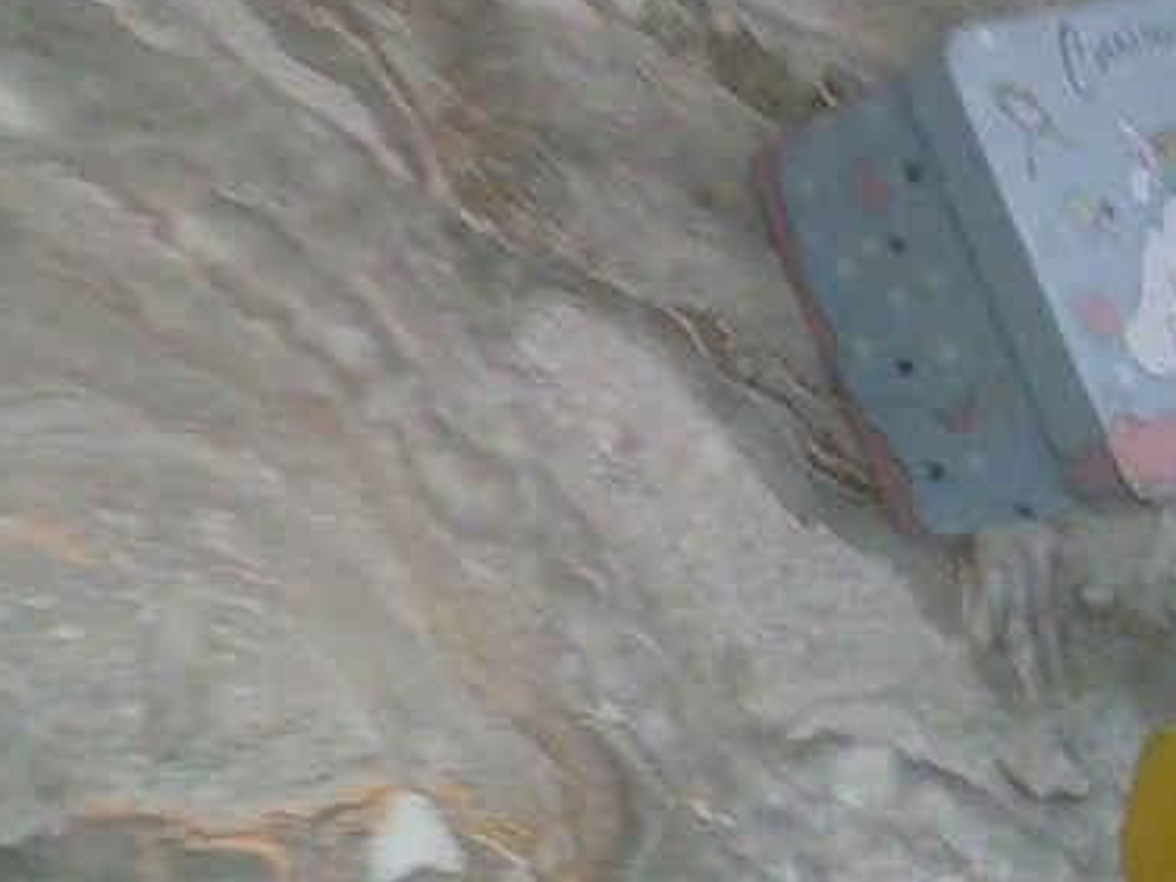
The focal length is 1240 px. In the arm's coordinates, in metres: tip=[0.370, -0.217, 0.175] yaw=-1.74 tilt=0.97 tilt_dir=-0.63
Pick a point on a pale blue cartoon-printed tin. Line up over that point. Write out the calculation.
Pale blue cartoon-printed tin: pixel (1067, 252)
Where the gripper would land: (41, 815)
Gap right in the picture ≈ 0.209 m
Gap up in the picture ≈ 0.130 m
Picture right, in the arm's axes = (cos(yaw), sin(yaw)) = (cos(-1.74), sin(-1.74)) = (-0.168, -0.986)
Picture up, in the arm's axes = (-sin(yaw), cos(yaw)) = (0.986, -0.168)
Move = gap right × picture right + gap up × picture up = 0.209 × (-0.168, -0.986) + 0.130 × (0.986, -0.168) = (0.093, -0.228) m
New position = tip + move = (0.370, -0.217) + (0.093, -0.228) = (0.463, -0.445) m
Distance to move = √(0.093² + (-0.228)²) = 0.246 m
Lined up already (within 0.02 m)? 0.246 ≥ 0.02, so no
